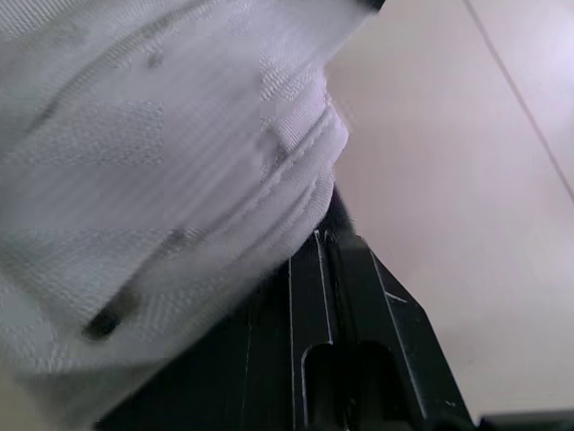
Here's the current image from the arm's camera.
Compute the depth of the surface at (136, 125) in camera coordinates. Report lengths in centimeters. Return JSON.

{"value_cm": 6.2}

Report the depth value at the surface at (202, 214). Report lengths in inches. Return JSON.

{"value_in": 2.5}

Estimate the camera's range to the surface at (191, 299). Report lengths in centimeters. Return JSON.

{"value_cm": 6.7}

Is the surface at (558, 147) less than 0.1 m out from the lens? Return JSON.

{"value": false}

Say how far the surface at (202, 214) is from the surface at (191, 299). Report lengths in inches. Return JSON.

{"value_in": 0.6}

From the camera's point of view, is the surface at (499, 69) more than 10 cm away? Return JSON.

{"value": true}

